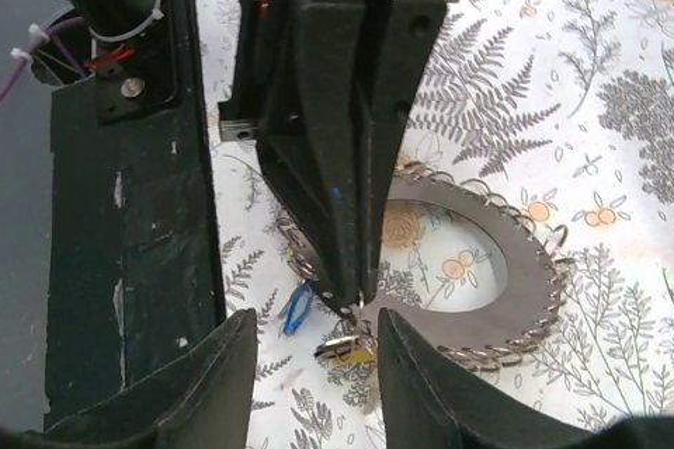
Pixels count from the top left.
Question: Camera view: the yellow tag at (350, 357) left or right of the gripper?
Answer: The yellow tag at (350, 357) is positioned to the gripper's right.

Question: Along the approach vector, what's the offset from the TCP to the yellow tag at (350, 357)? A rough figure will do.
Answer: To be level with the yellow tag at (350, 357), the gripper must still advance 7 cm.

